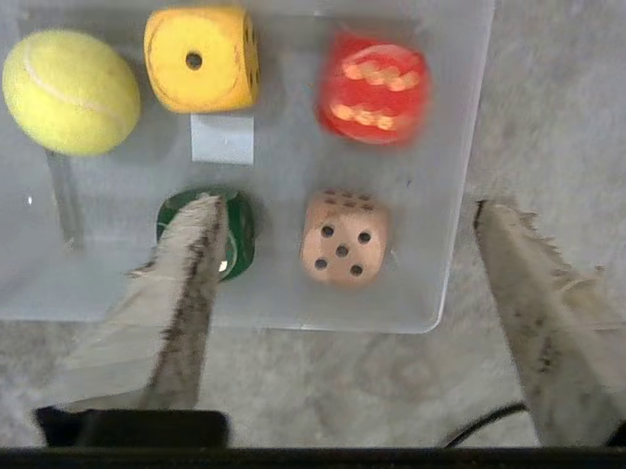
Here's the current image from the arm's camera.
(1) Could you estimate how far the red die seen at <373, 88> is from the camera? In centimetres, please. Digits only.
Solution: 22.4
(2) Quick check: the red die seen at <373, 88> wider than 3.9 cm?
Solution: Yep.
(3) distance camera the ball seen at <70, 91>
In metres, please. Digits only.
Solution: 0.220
